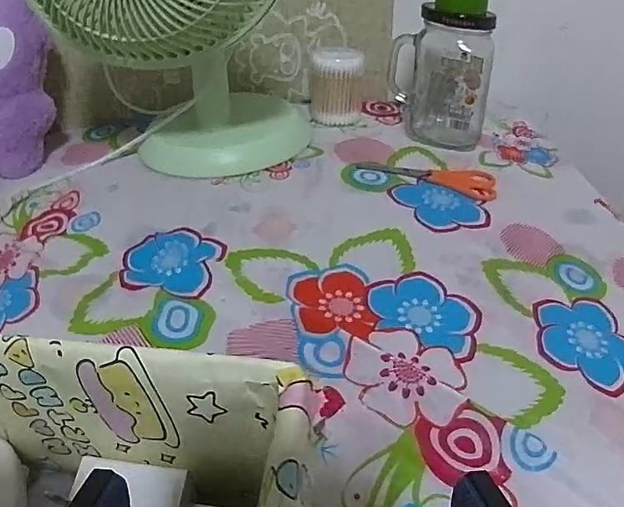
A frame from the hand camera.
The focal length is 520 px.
depth from camera for the box located at <283, 488>
Approximately 12.3 centimetres.
how far away is pixel <75, 99> from the camera in this shot
Approximately 55.6 centimetres.
Give an estimate of the distance between pixel <561, 479> and the box located at <283, 488>.
Approximately 17.2 centimetres.
